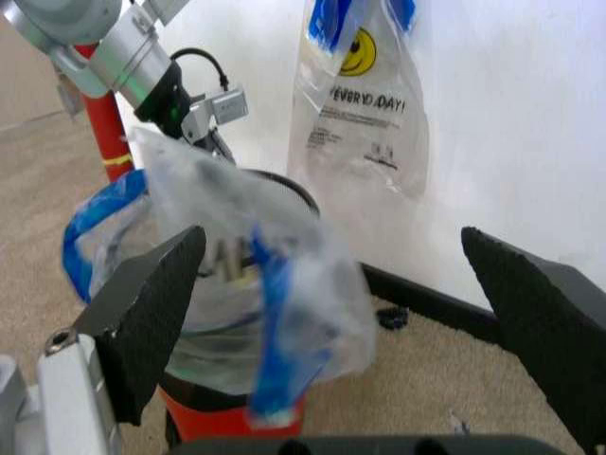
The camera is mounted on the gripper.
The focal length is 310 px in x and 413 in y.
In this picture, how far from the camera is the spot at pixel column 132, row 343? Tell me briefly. Its depth is about 0.073 metres.
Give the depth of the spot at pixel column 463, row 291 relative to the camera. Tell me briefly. Maybe 0.532 metres.
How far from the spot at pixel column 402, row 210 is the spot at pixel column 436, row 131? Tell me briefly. Around 0.120 metres.
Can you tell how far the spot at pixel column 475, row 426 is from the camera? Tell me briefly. About 0.449 metres from the camera.
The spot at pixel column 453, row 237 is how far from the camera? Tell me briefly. It's 0.508 metres away.
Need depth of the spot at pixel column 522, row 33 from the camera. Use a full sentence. The spot at pixel column 522, row 33 sits about 0.366 metres away.
